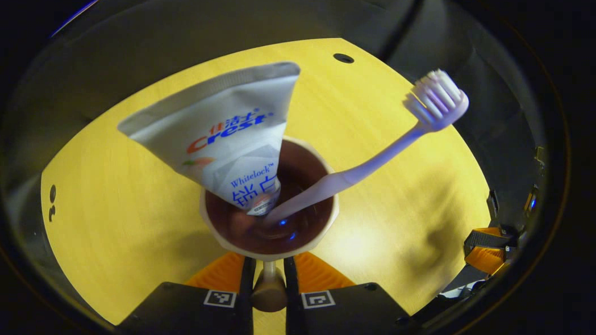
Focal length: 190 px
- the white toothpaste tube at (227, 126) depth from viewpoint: 0.051 metres
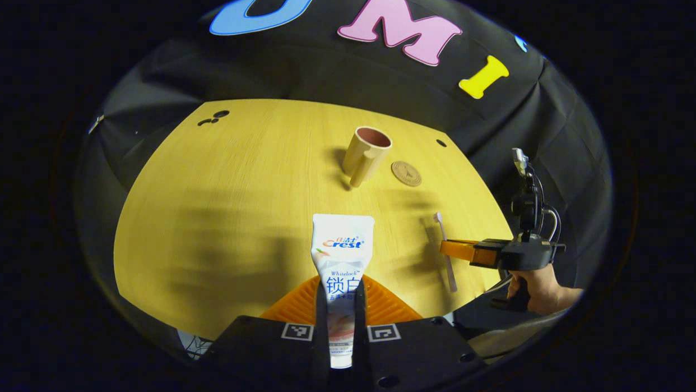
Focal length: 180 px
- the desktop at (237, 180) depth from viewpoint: 0.287 metres
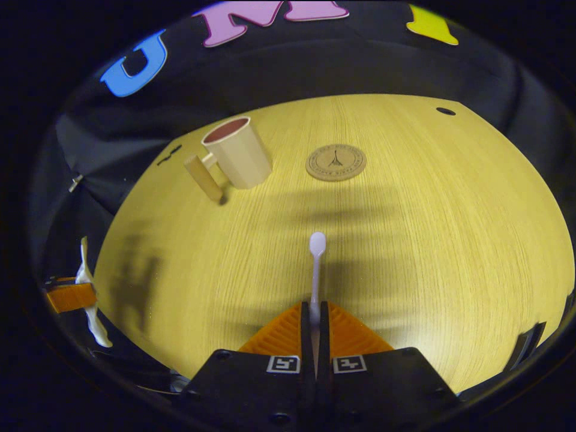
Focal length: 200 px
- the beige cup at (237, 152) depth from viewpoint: 0.245 metres
